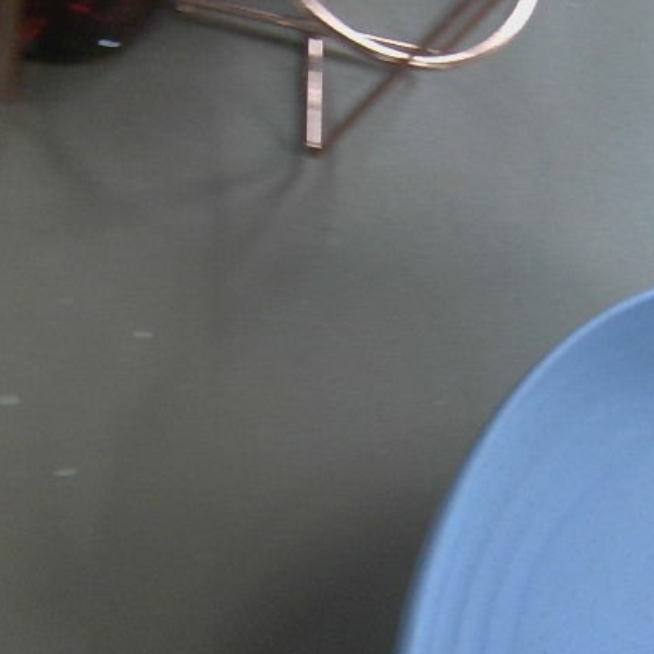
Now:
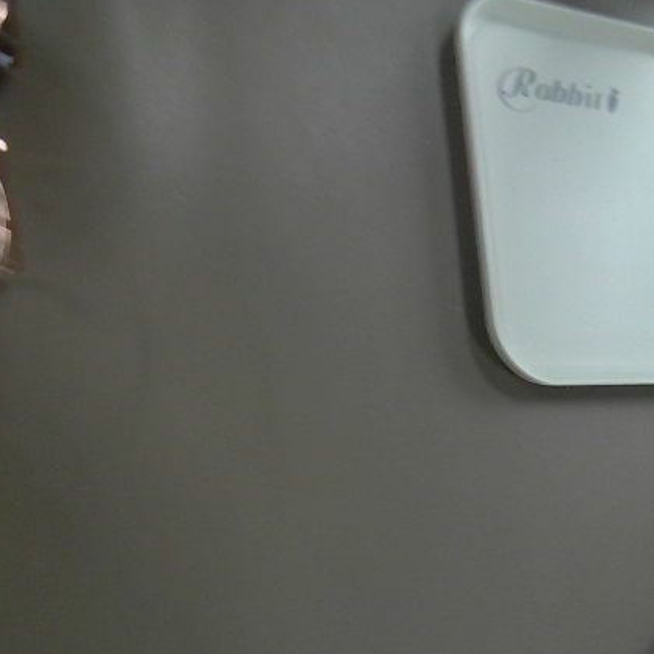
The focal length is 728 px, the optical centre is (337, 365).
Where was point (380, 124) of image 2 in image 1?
out of view
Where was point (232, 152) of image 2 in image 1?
out of view
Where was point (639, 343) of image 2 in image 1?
out of view
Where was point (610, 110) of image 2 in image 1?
out of view
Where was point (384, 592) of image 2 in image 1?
hidden
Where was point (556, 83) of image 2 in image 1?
out of view
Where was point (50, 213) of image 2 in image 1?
out of view
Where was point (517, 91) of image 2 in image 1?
out of view
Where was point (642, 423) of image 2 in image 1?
out of view
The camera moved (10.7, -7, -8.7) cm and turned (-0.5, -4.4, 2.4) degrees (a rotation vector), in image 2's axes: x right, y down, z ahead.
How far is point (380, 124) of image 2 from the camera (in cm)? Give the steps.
In image 1: out of view, so can't triangulate
Estimated depth ≈ 38.4 cm
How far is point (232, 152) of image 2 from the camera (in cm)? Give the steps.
In image 1: out of view, so can't triangulate
Estimated depth ≈ 35.0 cm
